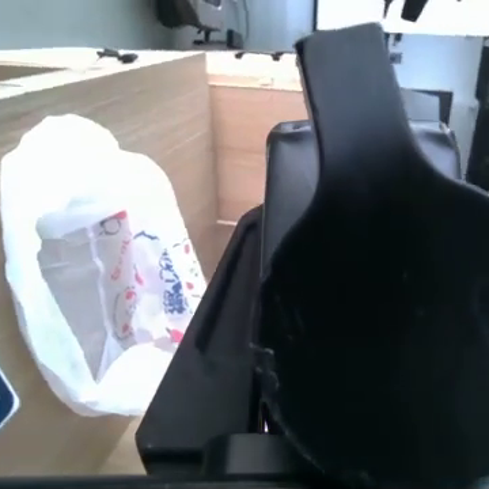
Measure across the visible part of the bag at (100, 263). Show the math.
Actual span: about 15.1 cm
Endpoints: (12, 294), (187, 233)
Apparent span = sqrt((187 - 12)^2 + (294 - 233)^2) = 185 px
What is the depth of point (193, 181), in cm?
79.3
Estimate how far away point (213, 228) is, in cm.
91.7
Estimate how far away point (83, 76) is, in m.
0.481
